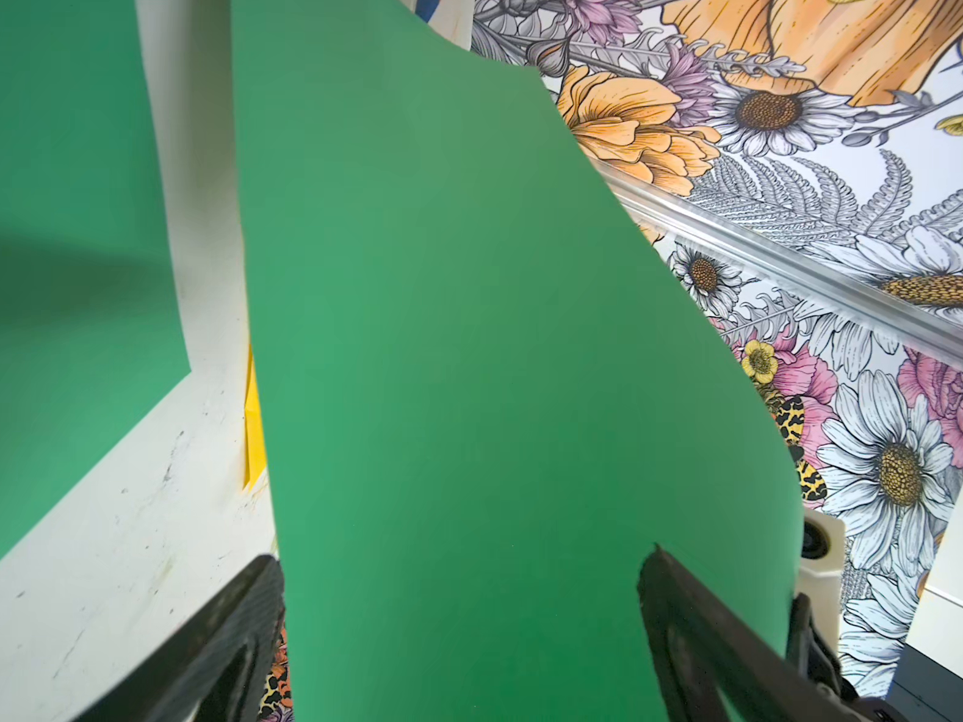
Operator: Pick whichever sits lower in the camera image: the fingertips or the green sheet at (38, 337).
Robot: The fingertips
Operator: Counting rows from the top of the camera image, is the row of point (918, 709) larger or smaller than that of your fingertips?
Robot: Larger
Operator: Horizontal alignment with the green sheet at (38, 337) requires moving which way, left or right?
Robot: Left
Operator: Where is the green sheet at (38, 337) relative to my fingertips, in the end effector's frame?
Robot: Left by 8.9 cm / up by 5.1 cm / forward by 1.5 cm
